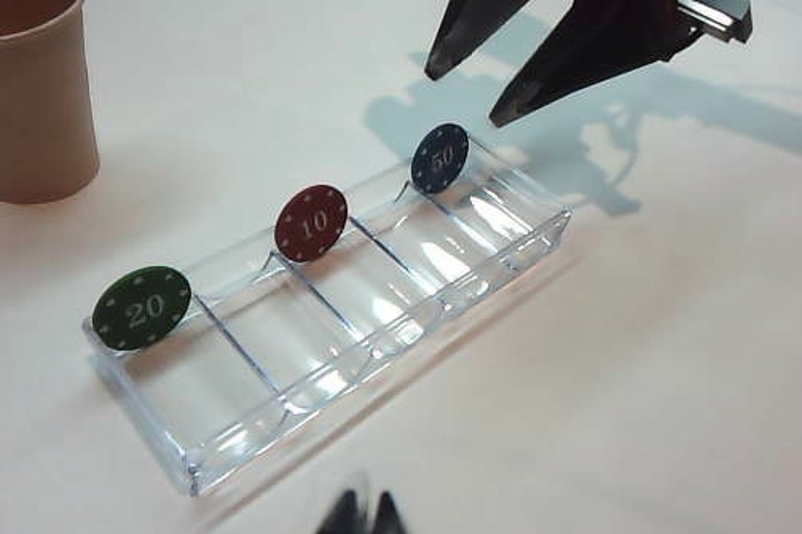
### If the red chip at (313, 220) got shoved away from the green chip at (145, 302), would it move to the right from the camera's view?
Yes

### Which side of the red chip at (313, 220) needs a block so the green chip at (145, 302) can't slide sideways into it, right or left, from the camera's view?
Left

